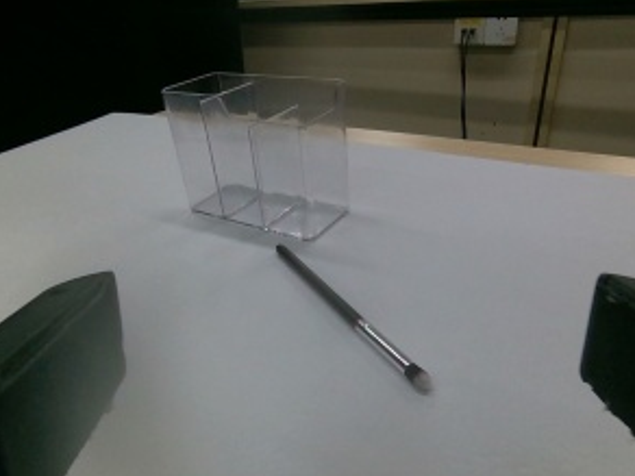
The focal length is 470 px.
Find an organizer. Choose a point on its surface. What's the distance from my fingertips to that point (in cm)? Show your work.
Where the fingertips would meet: pixel (345, 282), depth ≈ 11.2 cm
Organizer: pixel (266, 155), depth ≈ 31.8 cm
Forward = object depth - fingertip depth = 31.8 - 11.2 = 20.6 cm
Right of the fingertips ≈ -3.7 cm
Down from the fingertips ≈ -7.4 cm
Total distance = sqrt(forward^2 + right^2 + down^2) = sqrt(20.6^2 + (-3.7)^2 + (-7.4)^2) = 22.2 cm
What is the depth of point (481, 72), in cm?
139.6
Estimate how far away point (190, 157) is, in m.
0.365
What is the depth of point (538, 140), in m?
1.414
